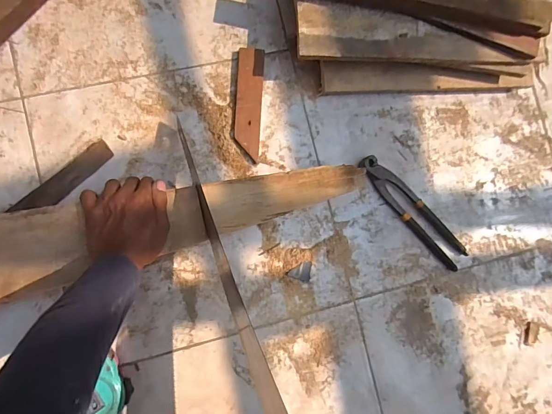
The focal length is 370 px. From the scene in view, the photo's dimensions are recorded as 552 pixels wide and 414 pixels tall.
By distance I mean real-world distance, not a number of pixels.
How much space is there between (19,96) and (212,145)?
28.4cm

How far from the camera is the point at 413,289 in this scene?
594 mm

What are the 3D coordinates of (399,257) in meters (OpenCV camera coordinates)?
(0.192, 0.079, 0.592)

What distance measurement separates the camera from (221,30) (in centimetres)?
56.3

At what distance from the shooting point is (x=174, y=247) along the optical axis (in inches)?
18.57

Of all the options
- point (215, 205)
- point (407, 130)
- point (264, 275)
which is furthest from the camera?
point (407, 130)

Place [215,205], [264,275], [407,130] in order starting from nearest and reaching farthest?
[215,205] < [264,275] < [407,130]

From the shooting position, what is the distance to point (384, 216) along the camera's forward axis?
0.59 meters

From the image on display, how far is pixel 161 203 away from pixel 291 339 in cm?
27.8

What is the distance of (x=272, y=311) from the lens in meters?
0.55

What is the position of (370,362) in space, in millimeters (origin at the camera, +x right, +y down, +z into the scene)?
(142, 236, 572)

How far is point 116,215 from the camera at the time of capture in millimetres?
421

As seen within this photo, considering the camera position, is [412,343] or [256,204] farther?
[412,343]

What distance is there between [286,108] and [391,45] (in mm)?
169

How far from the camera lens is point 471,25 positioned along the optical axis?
1.764 ft

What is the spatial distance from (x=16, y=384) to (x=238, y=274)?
12.64 inches

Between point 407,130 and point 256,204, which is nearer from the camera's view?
point 256,204

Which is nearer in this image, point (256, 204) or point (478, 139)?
point (256, 204)

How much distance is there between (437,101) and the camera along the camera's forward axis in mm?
627

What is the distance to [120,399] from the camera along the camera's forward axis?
0.47 meters

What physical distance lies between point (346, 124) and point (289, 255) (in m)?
0.22

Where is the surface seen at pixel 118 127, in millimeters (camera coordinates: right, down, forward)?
(-230, -115, 521)

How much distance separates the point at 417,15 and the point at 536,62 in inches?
11.33
